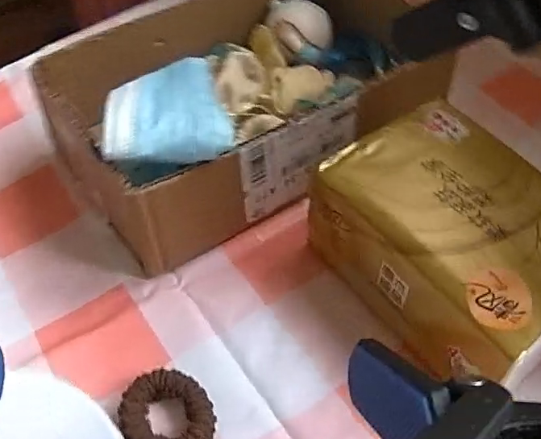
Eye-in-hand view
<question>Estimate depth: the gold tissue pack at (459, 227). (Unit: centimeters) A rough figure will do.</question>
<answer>26 cm</answer>
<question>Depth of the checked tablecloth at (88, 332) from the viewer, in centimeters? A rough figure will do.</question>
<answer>30 cm</answer>
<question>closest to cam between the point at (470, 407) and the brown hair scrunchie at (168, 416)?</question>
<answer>The point at (470, 407)</answer>
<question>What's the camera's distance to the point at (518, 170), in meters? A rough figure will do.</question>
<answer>0.28 m</answer>
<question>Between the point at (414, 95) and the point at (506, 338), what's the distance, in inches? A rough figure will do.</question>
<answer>7 in</answer>
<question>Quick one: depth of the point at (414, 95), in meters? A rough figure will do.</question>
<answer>0.35 m</answer>
